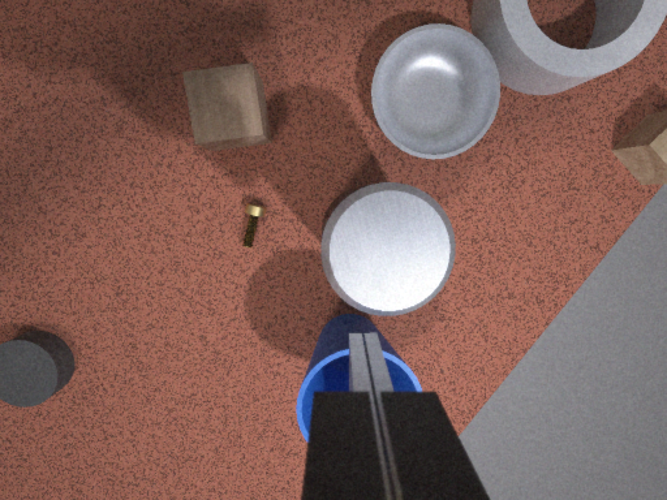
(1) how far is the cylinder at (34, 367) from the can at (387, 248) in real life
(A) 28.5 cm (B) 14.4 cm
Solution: A
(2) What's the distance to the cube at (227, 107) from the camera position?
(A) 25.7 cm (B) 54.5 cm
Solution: A
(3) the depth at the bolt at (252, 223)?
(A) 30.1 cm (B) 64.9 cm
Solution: A
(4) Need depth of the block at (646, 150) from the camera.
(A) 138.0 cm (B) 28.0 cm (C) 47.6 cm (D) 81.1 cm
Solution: B
